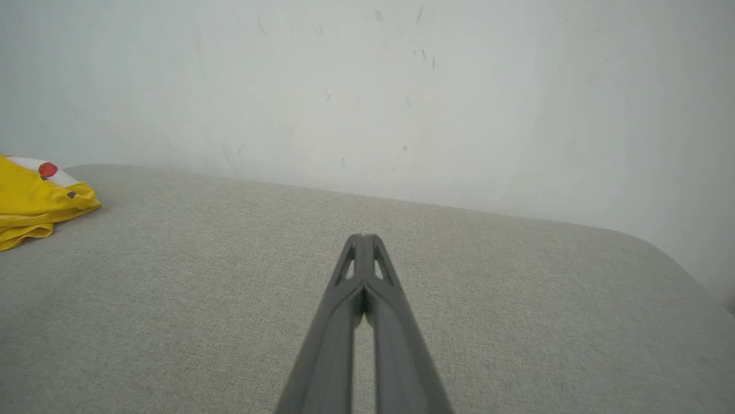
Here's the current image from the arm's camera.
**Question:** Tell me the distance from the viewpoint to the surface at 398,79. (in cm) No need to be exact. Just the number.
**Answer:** 50

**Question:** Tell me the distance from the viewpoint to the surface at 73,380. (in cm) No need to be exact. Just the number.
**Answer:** 20

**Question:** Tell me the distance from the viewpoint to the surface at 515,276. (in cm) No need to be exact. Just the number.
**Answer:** 32

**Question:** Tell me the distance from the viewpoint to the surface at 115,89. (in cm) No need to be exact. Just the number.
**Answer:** 58

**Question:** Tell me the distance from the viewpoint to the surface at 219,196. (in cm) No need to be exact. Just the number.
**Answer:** 42

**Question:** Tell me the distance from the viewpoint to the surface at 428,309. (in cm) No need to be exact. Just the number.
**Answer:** 27

